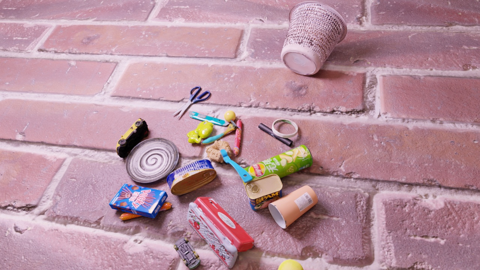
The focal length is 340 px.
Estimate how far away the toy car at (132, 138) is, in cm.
117.3
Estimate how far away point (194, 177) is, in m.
1.024
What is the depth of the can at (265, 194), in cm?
97.9
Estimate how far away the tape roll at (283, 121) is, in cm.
113.9
